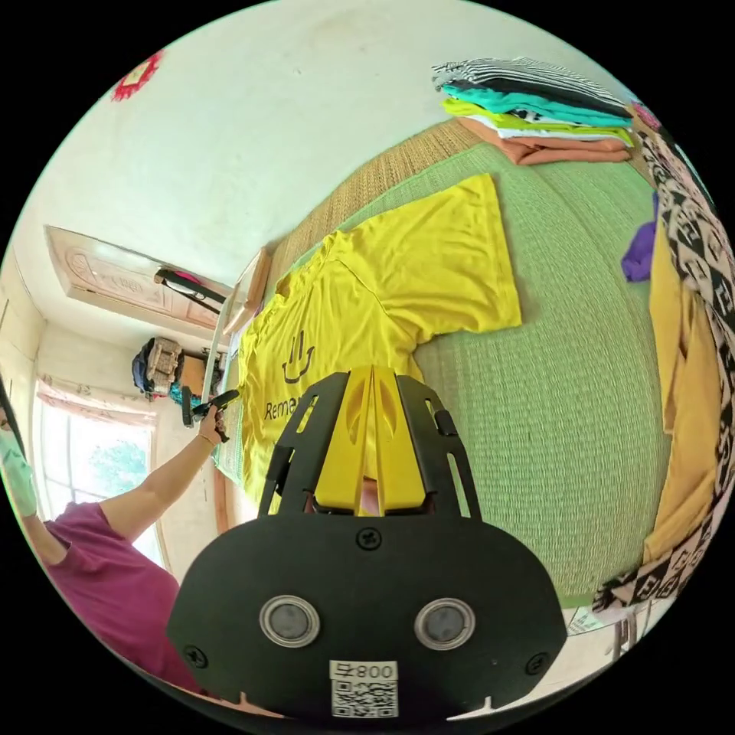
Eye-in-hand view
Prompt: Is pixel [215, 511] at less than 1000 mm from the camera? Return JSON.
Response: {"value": false}

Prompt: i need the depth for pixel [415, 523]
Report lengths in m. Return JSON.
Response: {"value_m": 0.047}

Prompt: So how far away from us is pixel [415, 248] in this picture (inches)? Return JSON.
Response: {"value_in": 12.7}

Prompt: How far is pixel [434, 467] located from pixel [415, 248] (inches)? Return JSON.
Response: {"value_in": 14.1}

